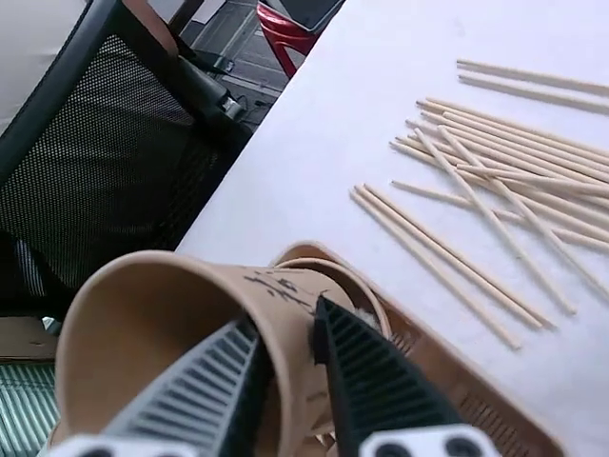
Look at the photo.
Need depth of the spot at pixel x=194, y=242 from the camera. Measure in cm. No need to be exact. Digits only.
42
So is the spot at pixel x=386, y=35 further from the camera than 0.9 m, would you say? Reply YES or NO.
NO
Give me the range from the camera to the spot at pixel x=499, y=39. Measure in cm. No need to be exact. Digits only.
35
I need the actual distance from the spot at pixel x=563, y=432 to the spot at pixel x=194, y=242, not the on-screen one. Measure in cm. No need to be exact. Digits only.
32
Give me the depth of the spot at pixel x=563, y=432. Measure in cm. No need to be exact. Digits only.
26
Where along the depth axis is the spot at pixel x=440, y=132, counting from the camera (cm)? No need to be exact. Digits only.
34
